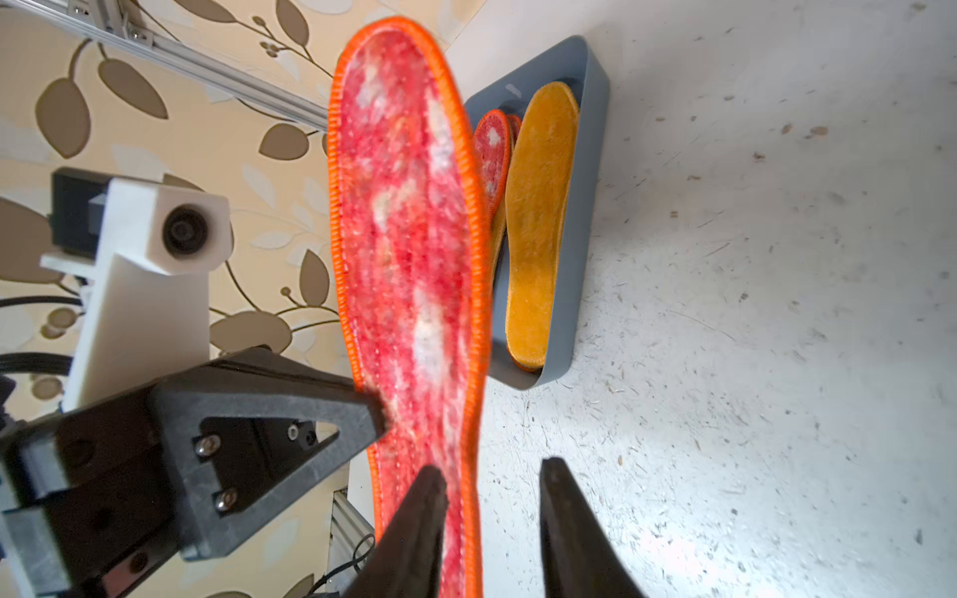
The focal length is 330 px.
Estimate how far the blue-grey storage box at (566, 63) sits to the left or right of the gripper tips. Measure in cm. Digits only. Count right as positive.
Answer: +6.7
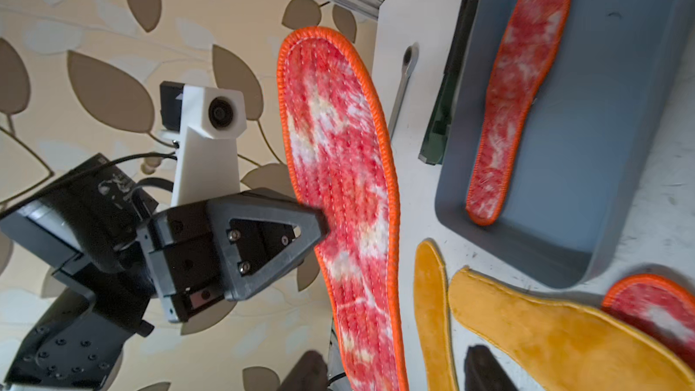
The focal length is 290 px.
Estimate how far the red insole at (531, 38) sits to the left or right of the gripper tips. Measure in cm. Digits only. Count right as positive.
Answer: +13.7
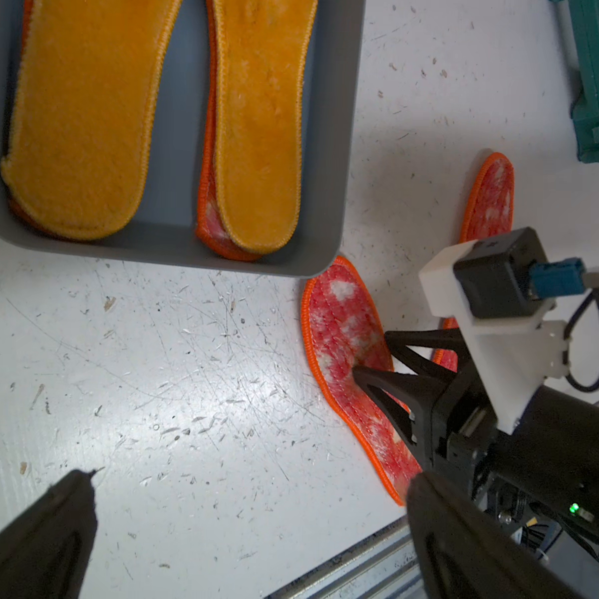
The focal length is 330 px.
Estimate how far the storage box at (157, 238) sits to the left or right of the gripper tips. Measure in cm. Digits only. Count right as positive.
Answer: -5.7
